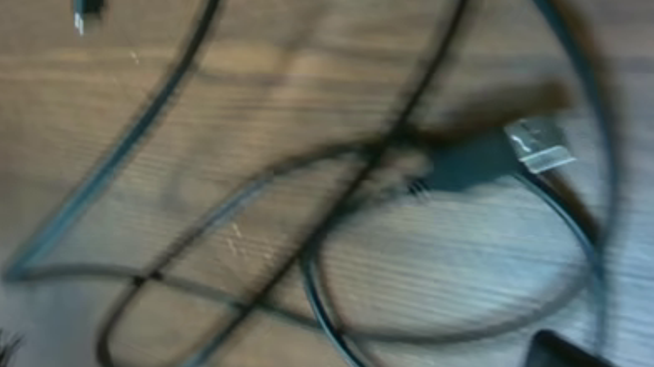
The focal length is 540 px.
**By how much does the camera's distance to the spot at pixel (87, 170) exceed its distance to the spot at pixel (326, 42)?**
3.7 inches.

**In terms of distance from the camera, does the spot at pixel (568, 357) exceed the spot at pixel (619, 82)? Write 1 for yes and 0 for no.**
0

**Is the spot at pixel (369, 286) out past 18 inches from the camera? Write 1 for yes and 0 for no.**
0

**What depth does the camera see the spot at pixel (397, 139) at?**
7.3 inches.

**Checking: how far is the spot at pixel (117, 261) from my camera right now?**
11.8 inches.

